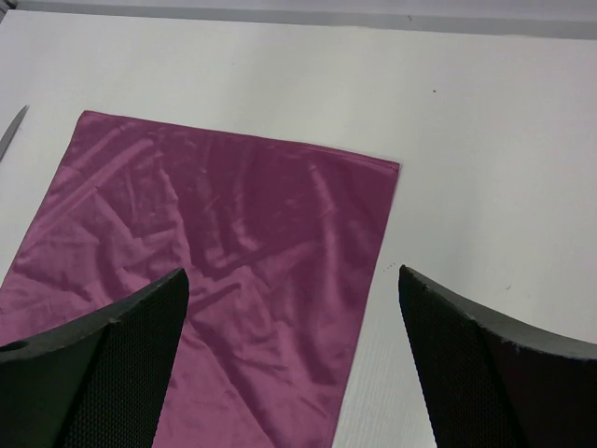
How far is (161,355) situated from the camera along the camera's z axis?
119 millimetres

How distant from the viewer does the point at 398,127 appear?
40.2 centimetres

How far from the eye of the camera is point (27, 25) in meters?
0.667

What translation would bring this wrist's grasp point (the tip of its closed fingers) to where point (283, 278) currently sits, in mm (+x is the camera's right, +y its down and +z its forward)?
(-13, 36, 240)

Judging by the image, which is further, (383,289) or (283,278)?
(283,278)

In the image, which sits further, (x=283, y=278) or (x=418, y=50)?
(x=418, y=50)

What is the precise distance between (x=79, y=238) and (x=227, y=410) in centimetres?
30.2

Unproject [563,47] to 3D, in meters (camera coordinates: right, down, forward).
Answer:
(0.279, -0.186, 0.377)

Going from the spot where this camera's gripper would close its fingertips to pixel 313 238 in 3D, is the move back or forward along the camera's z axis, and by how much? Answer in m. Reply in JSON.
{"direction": "forward", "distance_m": 0.243}

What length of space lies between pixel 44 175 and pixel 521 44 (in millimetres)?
651

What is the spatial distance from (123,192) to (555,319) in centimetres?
50.2

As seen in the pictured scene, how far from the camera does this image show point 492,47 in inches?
15.71

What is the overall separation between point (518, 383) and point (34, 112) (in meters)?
0.736

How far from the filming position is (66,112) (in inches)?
22.32

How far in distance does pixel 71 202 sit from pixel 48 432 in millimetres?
521

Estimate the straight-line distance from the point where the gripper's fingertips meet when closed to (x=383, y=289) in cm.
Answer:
23.1

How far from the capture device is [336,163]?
40.8cm

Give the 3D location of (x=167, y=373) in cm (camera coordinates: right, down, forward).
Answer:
(-4.4, 5.1, 12.5)

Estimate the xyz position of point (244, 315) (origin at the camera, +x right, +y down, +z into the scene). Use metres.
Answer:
(-0.055, 0.097, 0.389)

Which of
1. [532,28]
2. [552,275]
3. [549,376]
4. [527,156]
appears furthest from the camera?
[532,28]

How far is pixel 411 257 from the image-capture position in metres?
0.359

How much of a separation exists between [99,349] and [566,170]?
0.406 metres

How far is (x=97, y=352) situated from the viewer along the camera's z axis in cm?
8.2

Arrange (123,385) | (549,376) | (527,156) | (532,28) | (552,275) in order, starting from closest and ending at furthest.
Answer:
(549,376) → (123,385) → (552,275) → (527,156) → (532,28)

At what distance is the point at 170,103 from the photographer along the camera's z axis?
510mm

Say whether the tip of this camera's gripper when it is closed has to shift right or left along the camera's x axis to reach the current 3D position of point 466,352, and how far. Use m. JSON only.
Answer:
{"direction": "right", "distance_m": 0.045}
